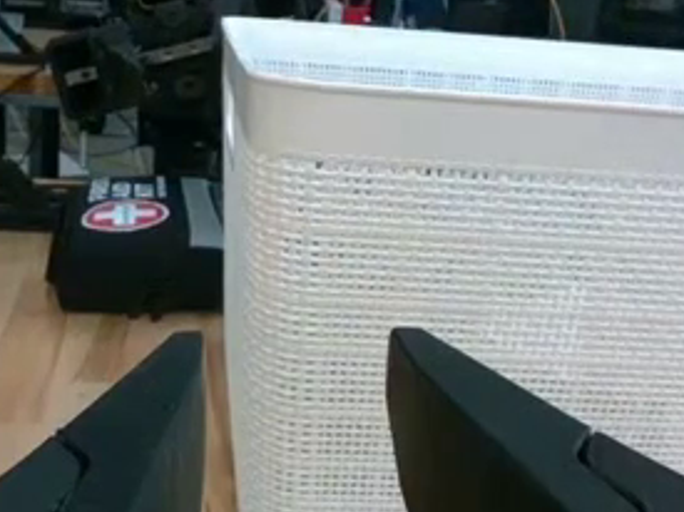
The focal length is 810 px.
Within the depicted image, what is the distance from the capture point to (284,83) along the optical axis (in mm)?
226

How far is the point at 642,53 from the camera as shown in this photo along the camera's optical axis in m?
0.535

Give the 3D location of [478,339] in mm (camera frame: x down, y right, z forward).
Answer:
(25, 41, 255)

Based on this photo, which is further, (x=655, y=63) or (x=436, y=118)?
(x=655, y=63)

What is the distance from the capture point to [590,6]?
15.633 feet

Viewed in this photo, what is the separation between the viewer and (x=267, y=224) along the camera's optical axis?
0.243 m

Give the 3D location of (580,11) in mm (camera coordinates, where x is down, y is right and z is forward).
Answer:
(-1396, 1338, 4770)

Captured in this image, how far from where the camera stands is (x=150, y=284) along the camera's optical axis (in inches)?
22.97

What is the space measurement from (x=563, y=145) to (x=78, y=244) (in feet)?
1.363

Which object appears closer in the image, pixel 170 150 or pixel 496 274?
pixel 496 274

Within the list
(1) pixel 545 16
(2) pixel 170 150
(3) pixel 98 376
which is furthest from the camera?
(1) pixel 545 16

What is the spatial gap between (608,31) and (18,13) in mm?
3742

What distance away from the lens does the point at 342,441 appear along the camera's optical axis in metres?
0.266

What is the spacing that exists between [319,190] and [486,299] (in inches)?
2.39

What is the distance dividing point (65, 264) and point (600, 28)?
15.740 ft

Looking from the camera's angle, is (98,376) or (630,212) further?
(98,376)

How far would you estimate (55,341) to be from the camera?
532 mm

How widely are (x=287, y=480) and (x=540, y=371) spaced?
0.093m

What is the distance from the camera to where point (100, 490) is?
0.205ft

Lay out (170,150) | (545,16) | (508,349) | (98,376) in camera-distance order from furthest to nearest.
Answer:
(545,16) → (170,150) → (98,376) → (508,349)

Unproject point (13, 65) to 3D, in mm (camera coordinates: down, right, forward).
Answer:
(-419, -723, 1697)

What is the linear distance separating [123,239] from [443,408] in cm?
51.2

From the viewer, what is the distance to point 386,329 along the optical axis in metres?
0.250
